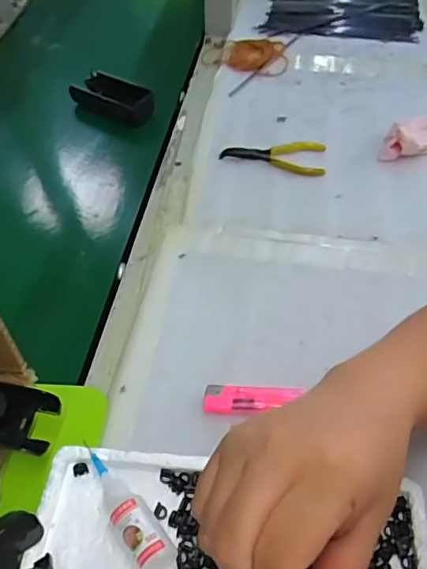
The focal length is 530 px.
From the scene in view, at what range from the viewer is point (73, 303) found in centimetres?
161.7

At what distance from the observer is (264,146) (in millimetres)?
649

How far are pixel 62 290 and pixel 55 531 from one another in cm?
131.9

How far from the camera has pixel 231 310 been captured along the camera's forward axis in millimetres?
467

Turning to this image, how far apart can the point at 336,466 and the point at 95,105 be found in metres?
0.616

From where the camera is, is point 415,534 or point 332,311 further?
point 332,311

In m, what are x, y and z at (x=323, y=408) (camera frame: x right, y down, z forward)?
(0.051, 0.058, 0.237)

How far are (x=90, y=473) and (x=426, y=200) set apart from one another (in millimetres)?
446

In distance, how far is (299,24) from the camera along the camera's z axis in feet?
2.748

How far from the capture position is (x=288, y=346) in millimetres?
451

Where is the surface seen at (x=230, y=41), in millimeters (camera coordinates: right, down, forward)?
(25, -330, 811)

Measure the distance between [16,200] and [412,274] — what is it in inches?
49.71

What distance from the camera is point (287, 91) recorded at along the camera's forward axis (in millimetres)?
727

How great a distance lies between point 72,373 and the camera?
1689 mm

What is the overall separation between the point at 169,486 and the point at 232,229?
0.290 m

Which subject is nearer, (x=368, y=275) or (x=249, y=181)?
(x=368, y=275)

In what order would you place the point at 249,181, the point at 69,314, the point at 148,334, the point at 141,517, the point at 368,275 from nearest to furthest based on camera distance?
the point at 141,517 → the point at 148,334 → the point at 368,275 → the point at 249,181 → the point at 69,314

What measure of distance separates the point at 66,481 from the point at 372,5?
0.801 meters

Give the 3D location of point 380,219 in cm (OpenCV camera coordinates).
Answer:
(16.9, -6.2, 55.1)

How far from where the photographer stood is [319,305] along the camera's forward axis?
1.569ft

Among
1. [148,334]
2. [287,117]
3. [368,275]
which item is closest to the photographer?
[148,334]

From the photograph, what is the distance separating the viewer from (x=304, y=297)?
1.588 ft

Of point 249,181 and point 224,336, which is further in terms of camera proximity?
point 249,181
